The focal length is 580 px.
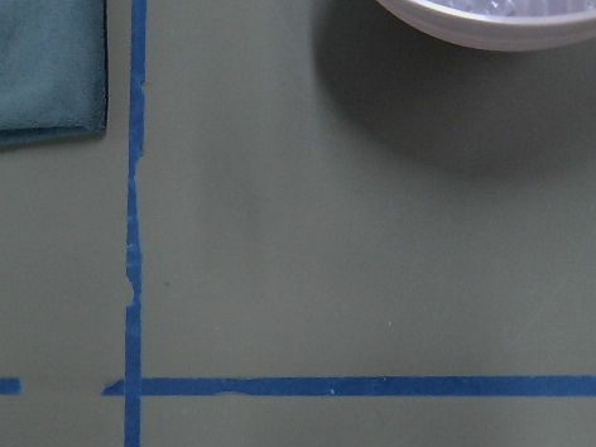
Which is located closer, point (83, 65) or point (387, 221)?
point (387, 221)

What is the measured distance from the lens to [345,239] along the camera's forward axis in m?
0.312

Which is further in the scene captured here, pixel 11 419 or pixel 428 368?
pixel 11 419

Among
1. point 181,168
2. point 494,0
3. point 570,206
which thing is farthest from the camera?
point 181,168

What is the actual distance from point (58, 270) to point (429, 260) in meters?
0.215

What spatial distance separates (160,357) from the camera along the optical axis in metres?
0.326

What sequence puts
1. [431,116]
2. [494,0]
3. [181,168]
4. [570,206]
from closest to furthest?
1. [494,0]
2. [570,206]
3. [431,116]
4. [181,168]

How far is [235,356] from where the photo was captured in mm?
316

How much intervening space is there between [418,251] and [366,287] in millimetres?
33

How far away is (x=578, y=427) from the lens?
0.275 metres

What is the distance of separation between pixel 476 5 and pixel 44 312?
0.936 ft

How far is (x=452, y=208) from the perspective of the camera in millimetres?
302

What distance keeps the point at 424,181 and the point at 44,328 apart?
0.769ft

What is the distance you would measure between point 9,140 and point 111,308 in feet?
0.404

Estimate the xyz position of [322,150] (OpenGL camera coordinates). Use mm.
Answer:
(14, 40, -321)

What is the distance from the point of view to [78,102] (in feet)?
1.121

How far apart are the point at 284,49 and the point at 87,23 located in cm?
12.0

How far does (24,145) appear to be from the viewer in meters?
0.364

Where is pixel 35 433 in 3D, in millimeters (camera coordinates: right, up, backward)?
(-152, -122, -336)

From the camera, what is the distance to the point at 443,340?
0.294m

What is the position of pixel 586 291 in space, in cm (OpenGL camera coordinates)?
(14.1, -3.3, -28.2)

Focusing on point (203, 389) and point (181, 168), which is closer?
point (203, 389)

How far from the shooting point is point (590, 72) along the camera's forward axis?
0.296 metres
